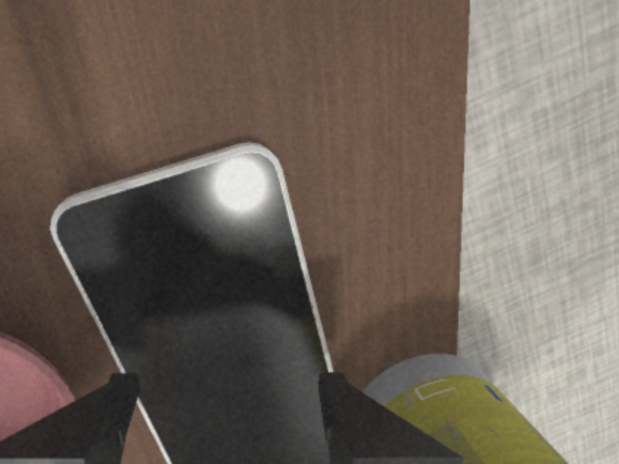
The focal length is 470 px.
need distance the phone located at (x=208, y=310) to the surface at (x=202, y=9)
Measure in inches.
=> around 4 inches
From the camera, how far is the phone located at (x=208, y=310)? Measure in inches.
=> around 6 inches
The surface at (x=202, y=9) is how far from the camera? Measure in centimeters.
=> around 14 centimeters
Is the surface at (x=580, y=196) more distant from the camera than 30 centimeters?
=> no
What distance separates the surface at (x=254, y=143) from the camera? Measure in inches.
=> around 6 inches
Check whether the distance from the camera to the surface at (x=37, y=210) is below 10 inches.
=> yes
